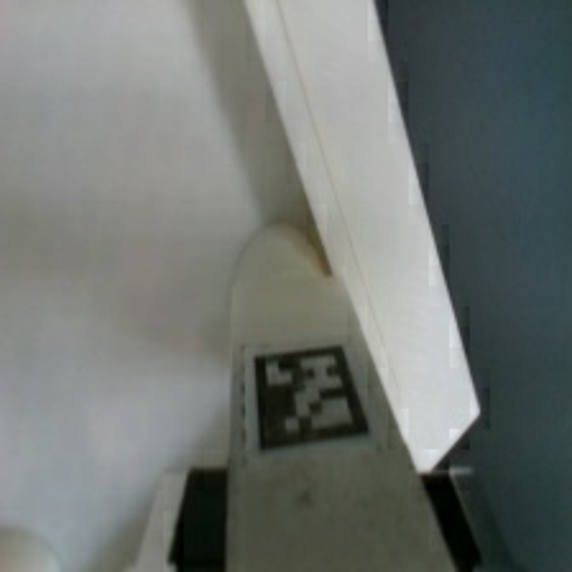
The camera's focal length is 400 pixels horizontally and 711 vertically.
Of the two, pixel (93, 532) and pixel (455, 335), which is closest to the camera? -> pixel (455, 335)
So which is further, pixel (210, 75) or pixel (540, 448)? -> pixel (540, 448)
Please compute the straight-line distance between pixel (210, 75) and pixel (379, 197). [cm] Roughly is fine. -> 5 cm
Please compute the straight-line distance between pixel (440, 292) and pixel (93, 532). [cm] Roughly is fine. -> 13 cm
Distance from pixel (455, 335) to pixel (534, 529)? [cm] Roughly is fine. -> 10 cm
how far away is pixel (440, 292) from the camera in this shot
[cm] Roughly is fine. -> 12 cm
